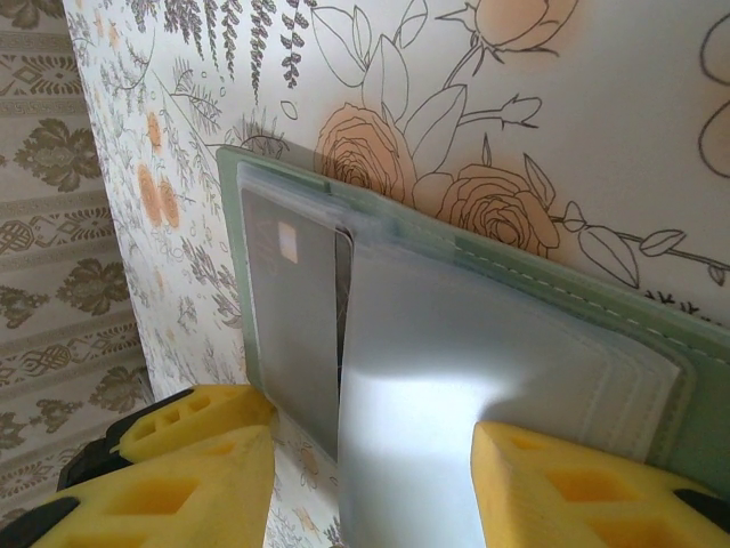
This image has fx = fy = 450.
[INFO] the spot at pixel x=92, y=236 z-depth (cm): 46.7
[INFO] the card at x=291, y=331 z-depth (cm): 14.3
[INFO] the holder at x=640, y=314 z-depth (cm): 6.9
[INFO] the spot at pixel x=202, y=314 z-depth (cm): 25.5
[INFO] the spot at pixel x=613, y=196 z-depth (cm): 6.8
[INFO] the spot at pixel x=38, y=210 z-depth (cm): 42.8
